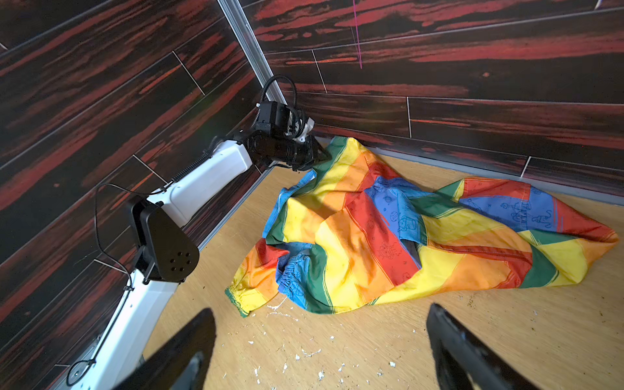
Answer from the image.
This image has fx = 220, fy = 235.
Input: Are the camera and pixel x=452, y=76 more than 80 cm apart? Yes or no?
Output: no
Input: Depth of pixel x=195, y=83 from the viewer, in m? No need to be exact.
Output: It's about 0.60 m away.
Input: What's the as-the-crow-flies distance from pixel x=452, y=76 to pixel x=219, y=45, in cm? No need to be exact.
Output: Around 59 cm.
